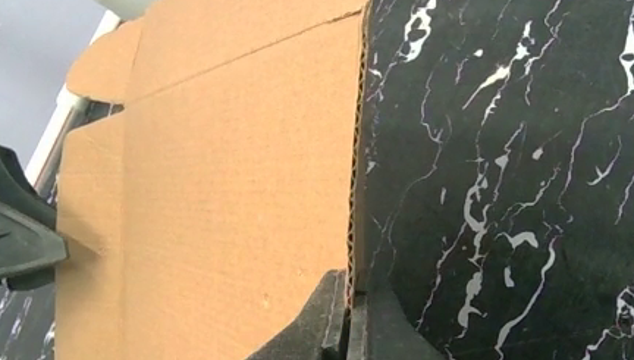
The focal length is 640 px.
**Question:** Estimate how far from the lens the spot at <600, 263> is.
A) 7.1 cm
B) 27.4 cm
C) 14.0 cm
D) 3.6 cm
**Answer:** B

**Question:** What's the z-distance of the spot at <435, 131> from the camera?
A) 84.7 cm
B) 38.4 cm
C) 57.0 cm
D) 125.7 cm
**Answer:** B

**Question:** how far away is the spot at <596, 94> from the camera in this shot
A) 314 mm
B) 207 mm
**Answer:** A

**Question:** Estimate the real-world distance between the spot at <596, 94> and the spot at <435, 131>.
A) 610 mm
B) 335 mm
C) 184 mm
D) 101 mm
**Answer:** D

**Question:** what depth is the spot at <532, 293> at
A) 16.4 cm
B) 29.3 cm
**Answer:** B

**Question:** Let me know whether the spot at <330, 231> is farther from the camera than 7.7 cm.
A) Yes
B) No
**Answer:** A

